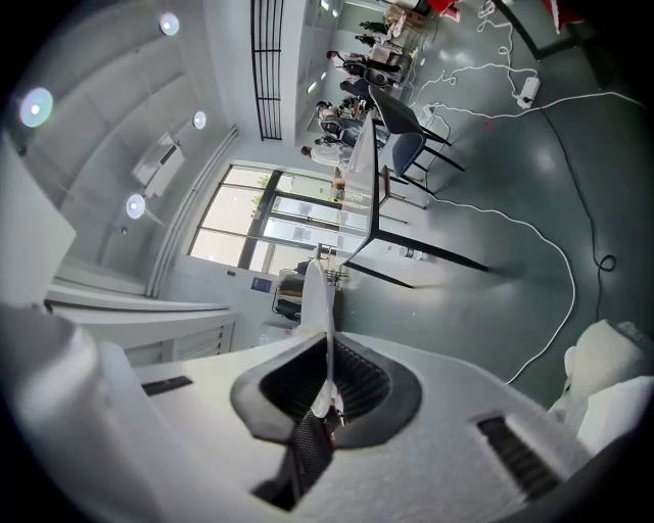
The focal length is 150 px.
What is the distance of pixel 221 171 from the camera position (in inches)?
166.59

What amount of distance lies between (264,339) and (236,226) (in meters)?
3.23

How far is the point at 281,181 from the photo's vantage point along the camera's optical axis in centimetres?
483.5

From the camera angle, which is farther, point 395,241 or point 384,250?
point 384,250

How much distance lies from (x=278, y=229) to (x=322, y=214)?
1434 millimetres

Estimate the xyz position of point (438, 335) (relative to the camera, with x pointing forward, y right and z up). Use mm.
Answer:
(856, 759, -539)

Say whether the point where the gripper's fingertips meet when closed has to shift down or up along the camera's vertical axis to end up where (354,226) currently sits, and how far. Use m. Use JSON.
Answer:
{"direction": "up", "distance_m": 0.229}

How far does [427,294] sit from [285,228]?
4074 millimetres

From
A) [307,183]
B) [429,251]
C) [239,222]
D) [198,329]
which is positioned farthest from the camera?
[307,183]

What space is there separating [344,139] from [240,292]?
3936mm

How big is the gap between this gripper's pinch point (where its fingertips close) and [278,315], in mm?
3729

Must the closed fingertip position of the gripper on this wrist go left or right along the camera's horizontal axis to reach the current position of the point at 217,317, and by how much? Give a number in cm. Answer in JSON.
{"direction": "left", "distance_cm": 195.9}

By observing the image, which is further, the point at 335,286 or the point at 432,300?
the point at 335,286

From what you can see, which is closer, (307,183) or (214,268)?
(214,268)

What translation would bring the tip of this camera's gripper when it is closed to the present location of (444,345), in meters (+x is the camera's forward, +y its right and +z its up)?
(0.682, 0.768, -0.530)

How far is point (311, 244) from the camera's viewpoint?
4399 mm

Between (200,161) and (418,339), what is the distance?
6686 millimetres

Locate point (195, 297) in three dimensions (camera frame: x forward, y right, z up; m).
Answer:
(3.138, -3.361, -1.033)

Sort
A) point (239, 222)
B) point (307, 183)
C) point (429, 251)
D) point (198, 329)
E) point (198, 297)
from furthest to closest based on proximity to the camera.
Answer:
point (307, 183)
point (239, 222)
point (198, 297)
point (198, 329)
point (429, 251)

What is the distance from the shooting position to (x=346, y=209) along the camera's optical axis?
1161 mm

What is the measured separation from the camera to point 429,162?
1.20m

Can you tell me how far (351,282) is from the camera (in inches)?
123.17

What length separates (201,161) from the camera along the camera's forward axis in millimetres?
3680

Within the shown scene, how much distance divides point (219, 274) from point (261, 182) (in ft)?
10.79

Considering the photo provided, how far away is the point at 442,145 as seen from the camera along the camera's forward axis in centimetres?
101.2

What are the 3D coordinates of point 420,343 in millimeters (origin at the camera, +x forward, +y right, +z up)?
(996, 714, -671)

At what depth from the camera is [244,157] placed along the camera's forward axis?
4.46 metres
